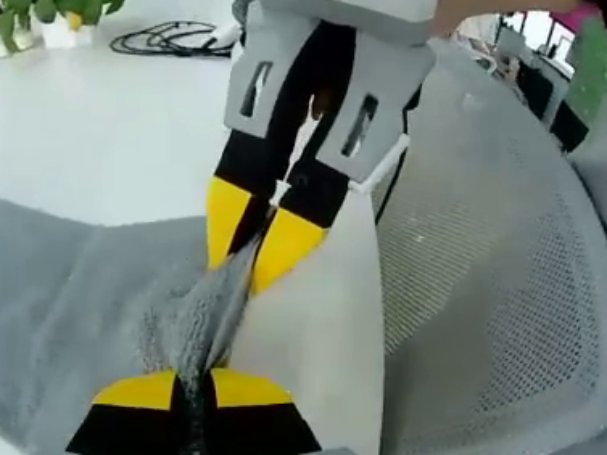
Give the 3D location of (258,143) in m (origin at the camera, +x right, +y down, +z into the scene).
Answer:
(-0.018, -0.035, 0.140)

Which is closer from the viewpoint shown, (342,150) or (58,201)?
(342,150)

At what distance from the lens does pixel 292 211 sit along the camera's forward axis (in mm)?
138

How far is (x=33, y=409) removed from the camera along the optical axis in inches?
5.49

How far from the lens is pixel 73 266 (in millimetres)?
220

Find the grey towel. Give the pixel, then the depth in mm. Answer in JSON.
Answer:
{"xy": [10, 307], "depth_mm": 179}

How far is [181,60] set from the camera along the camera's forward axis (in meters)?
0.516

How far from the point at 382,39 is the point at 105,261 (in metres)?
0.237

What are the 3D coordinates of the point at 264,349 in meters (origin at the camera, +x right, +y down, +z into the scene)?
(-0.023, 0.084, 0.225)

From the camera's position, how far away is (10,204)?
0.238 metres

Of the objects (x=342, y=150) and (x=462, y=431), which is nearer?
(x=342, y=150)

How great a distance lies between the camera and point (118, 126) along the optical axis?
1.161 ft

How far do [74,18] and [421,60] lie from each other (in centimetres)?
65.5

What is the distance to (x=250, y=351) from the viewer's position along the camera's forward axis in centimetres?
22.1

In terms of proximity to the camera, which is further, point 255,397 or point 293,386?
point 293,386

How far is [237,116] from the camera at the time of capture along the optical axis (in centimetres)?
14.1

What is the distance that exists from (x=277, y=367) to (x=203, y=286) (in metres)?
0.116

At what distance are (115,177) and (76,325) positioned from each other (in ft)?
0.543
